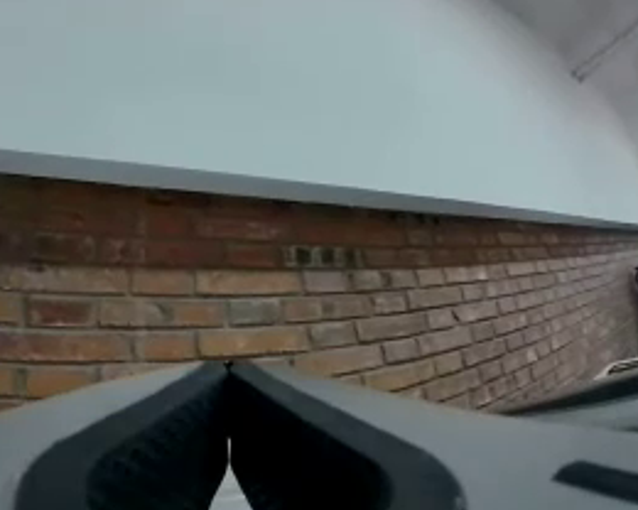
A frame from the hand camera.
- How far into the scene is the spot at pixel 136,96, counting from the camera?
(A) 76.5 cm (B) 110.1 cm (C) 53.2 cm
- C
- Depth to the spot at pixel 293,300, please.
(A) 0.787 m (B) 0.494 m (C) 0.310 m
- A
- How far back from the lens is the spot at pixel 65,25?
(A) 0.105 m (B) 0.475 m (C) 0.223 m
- B
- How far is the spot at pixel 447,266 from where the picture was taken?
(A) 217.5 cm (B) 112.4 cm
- B
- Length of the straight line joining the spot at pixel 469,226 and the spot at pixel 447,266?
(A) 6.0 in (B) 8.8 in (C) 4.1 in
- B
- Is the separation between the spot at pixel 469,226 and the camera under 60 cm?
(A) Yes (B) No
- B
